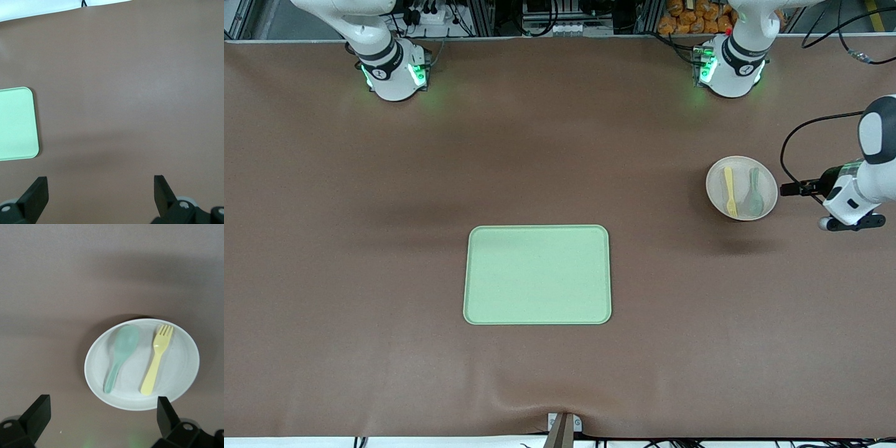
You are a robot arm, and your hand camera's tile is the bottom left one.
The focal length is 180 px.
> Should the hand be moved left or right to match up with the plate at pixel column 178, row 378?
A: right
B: left
A
> Should the hand be moved left or right to match up with the spoon at pixel column 121, row 354?
A: right
B: left
A
> Should the hand be moved left or right to match up with the fork at pixel column 157, row 359?
A: left
B: right
B
